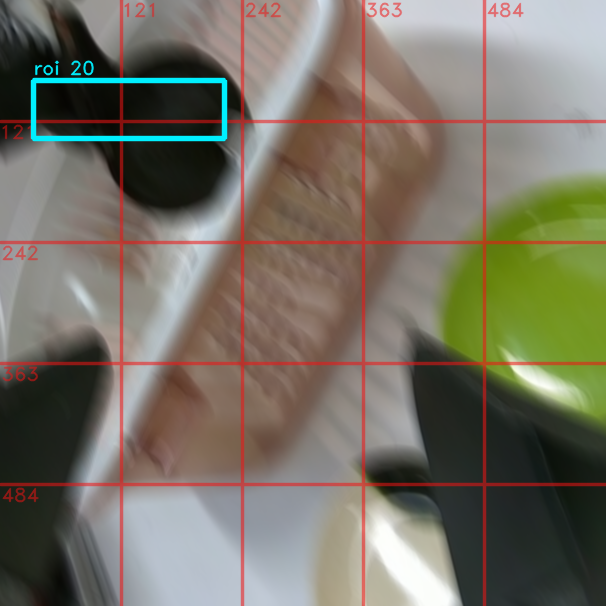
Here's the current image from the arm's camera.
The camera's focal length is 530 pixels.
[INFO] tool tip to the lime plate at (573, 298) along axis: 9.8 cm
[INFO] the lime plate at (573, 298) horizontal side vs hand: right
